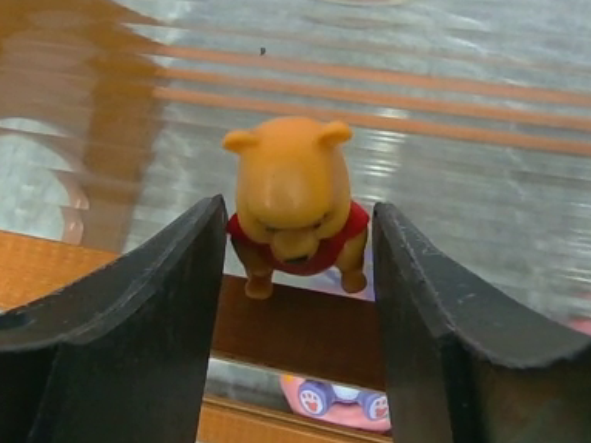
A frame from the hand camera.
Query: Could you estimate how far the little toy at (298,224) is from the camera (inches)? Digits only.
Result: 4.6
